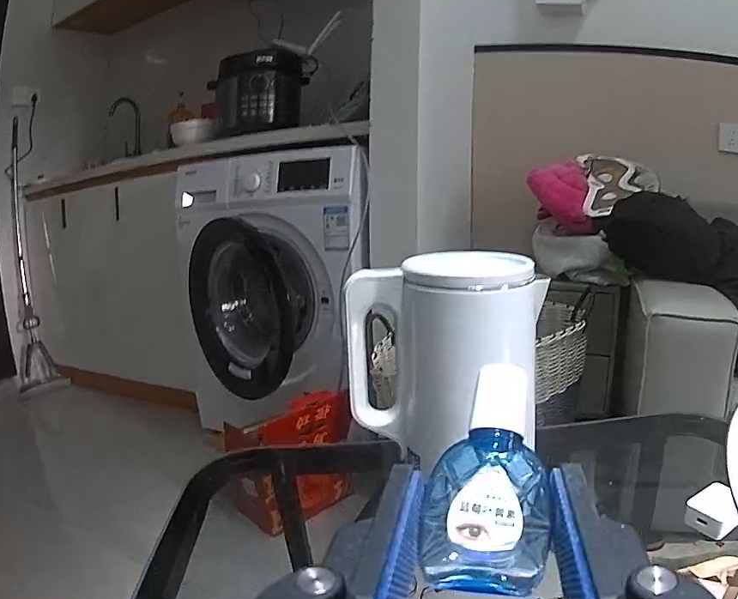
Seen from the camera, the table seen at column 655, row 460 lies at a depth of 509 millimetres.
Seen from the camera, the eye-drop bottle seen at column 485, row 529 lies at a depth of 102 millimetres.
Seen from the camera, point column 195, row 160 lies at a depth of 1510 millimetres.
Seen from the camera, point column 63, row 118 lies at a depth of 2184 millimetres.
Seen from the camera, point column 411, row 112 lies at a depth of 1197 millimetres.
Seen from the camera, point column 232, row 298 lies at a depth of 1493 millimetres.
